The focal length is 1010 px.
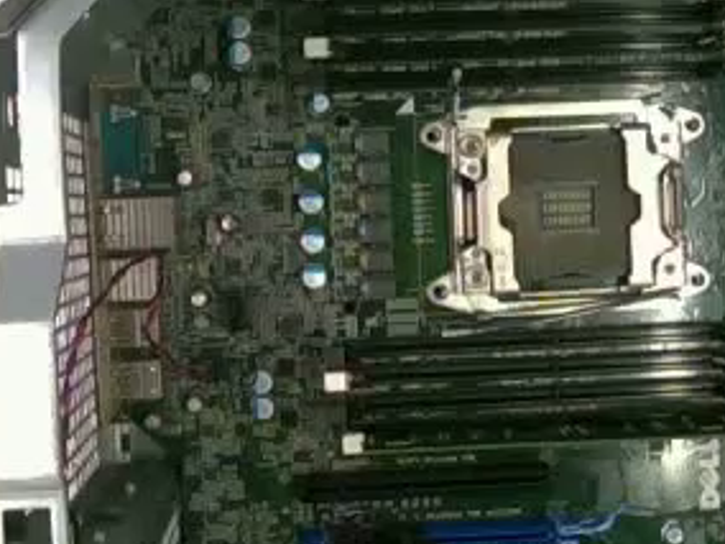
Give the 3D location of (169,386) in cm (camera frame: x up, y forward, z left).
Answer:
(-4.1, 35.6, 6.8)

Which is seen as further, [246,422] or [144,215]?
[246,422]

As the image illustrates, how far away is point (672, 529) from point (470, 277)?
0.391ft

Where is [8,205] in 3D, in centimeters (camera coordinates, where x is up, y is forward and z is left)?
(1.5, 22.0, 7.8)

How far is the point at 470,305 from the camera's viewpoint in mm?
361

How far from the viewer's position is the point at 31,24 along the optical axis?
21.8cm

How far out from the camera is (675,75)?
361 mm

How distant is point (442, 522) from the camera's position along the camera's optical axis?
1.199 feet

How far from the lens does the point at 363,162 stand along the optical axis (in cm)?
35.5

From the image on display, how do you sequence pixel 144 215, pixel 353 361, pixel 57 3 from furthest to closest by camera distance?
pixel 353 361 → pixel 144 215 → pixel 57 3

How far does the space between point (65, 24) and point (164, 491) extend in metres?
0.176

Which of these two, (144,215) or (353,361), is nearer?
(144,215)

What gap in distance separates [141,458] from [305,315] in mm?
75

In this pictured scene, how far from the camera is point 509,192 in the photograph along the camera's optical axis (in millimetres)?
358

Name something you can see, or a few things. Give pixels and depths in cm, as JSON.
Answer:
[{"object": "empty processor socket", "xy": [570, 208], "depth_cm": 36.1}, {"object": "motherboard", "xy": [539, 83], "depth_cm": 35.9}]

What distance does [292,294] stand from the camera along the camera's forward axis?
35.9 centimetres

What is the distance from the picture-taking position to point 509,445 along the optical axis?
0.362 meters

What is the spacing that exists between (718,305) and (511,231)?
0.081 meters
